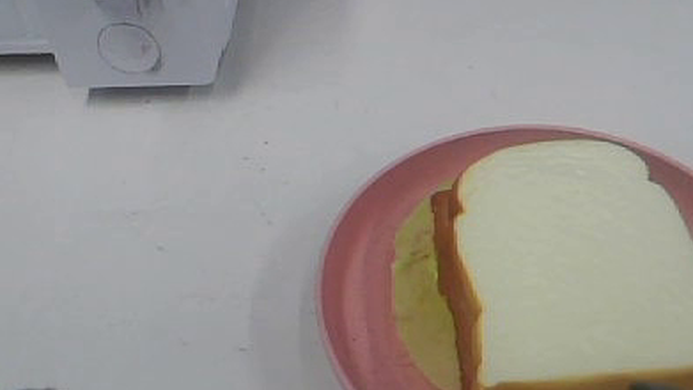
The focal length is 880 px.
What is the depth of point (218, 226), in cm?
47.8
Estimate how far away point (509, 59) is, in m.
0.551
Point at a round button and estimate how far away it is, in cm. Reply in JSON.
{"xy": [128, 46], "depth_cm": 51.0}
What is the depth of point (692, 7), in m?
0.573
